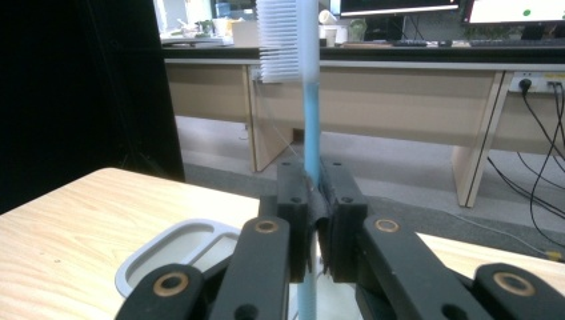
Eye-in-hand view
What is the Euclidean distance between the surface at (540, 40) and the surface at (404, 79), in m? In the real scene, the surface at (540, 40) and the surface at (404, 79) are separated by 0.65 m, point to point.
What distance separates the surface at (508, 16) from the camera, in m? The surface at (508, 16) lies at roughly 1.31 m from the camera.
Could you estimate how much farther the surface at (540, 40) is from the camera than the surface at (192, 207), in m? The depth of the surface at (540, 40) exceeds that of the surface at (192, 207) by 0.87 m.
What's the camera depth reading for the surface at (521, 22), in m? The depth at the surface at (521, 22) is 1.31 m.
distance camera the surface at (537, 202)
(in m) The estimated depth of the surface at (537, 202) from the camera is 1.49 m.
Estimate the camera's range to the surface at (123, 152). (in m) The surface at (123, 152) has a depth from the camera of 1.44 m.
